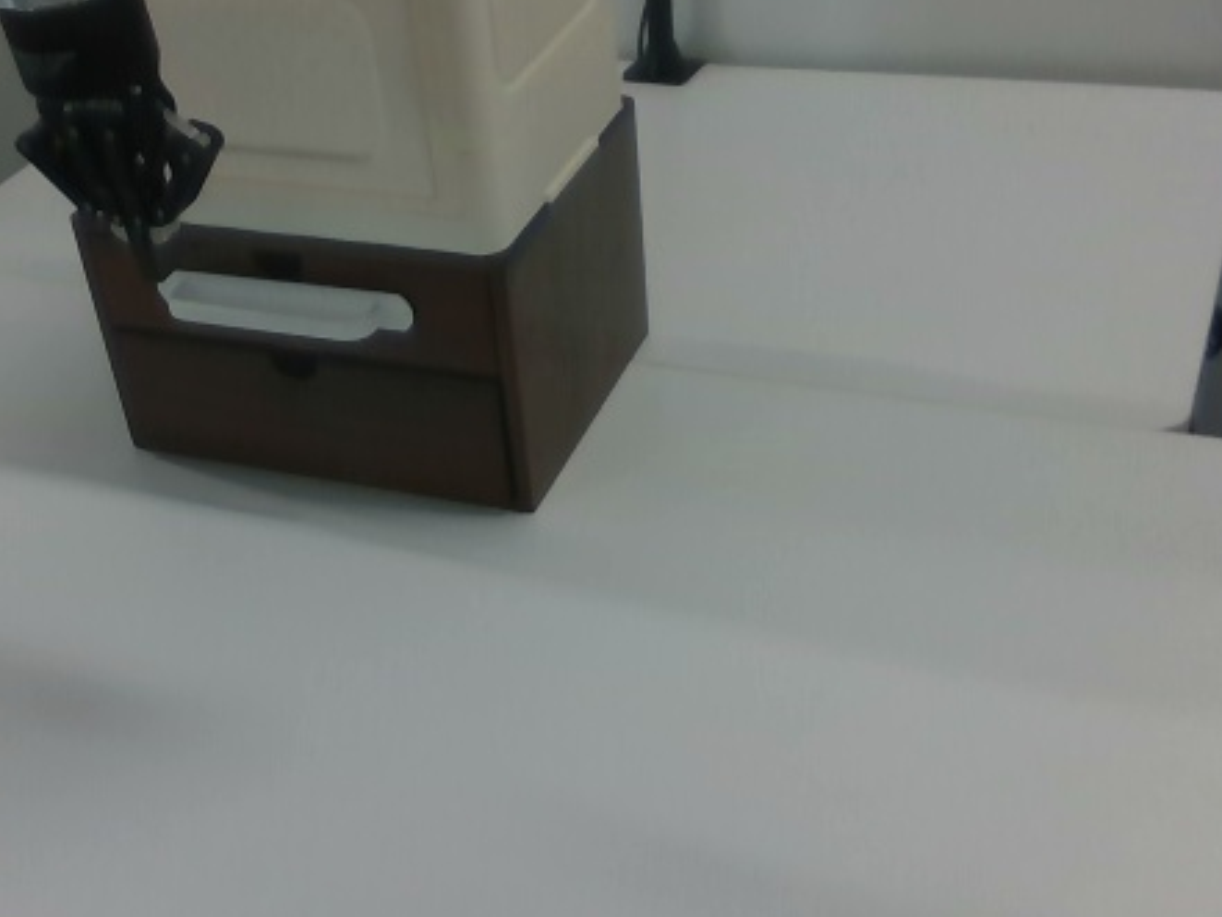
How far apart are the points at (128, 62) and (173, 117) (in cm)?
4.0
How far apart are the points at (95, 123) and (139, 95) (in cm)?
3.8
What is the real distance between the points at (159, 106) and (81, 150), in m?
0.054
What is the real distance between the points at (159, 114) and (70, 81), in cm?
5.0
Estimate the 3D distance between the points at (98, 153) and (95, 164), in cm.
0.7
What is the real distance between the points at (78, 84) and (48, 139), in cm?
8.6
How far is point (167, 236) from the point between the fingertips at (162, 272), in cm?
3.0
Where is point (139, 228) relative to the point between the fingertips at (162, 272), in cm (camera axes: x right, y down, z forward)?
-0.8, -2.3, -2.8
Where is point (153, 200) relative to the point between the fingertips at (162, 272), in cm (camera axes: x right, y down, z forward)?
0.1, -3.7, -3.8
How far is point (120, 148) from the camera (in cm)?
90.3
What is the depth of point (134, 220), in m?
0.944
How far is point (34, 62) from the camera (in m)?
0.868
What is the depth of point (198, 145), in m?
0.894
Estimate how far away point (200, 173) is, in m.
0.919
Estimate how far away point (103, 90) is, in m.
0.873
